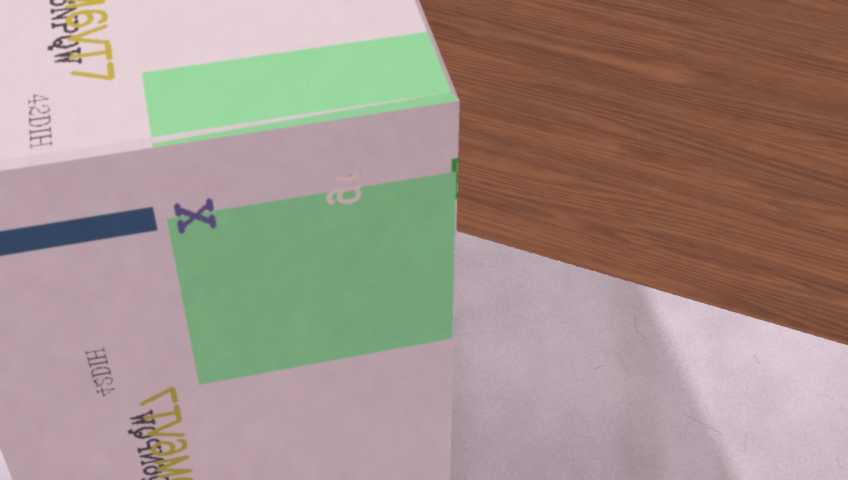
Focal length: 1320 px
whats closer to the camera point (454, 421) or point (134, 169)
point (134, 169)

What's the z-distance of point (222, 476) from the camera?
18.8 centimeters

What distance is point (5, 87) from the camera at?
15.0 centimeters

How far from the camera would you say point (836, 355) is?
37.2 centimeters

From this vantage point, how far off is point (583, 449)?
34.9 centimeters

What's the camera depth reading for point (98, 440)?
17.6 centimeters

